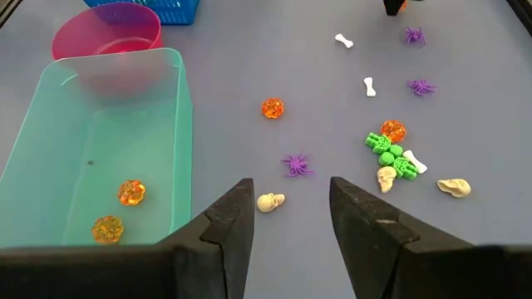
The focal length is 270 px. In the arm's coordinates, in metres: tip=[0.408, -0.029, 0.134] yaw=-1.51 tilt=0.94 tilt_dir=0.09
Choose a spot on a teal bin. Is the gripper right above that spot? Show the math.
Teal bin: pixel (91, 100)
Spot straight below the gripper: (282, 260)
Gap right in the picture ≈ -0.203 m
Gap up in the picture ≈ 0.158 m
Picture right, in the arm's axes = (cos(yaw), sin(yaw)) = (cos(-1.51), sin(-1.51)) = (0.061, -0.998)
Picture up, in the arm's axes = (-sin(yaw), cos(yaw)) = (0.998, 0.061)
Move = gap right * picture right + gap up * picture up = -0.203 * (0.061, -0.998) + 0.158 * (0.998, 0.061) = (0.145, 0.212) m
Target = tip + move = (0.408, -0.029) + (0.145, 0.212) = (0.553, 0.183) m
Length of the move = sqrt(0.145^2 + 0.212^2) = 0.257 m
Lined up (within 0.02 m)? 0.257 >= 0.02, so no
